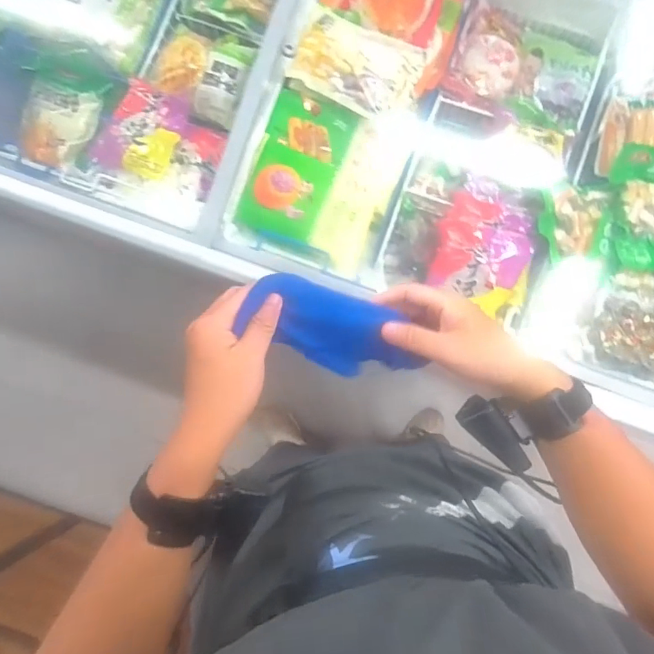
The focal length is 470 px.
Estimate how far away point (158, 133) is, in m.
0.878
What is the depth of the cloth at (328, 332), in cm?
39.9
